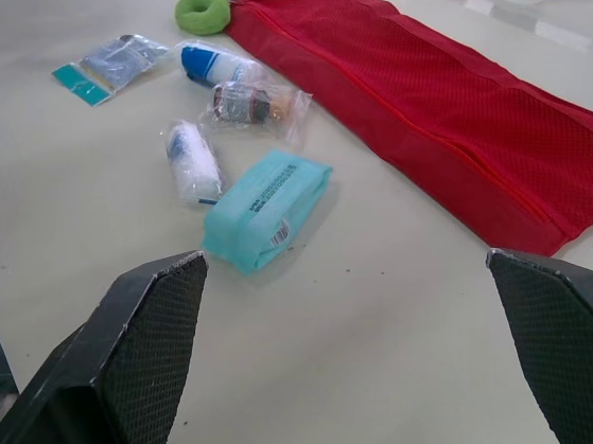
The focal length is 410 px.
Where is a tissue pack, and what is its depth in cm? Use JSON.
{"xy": [266, 208], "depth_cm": 25.2}
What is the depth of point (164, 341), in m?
0.075
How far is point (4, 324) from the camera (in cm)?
22.8
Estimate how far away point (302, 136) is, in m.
0.344
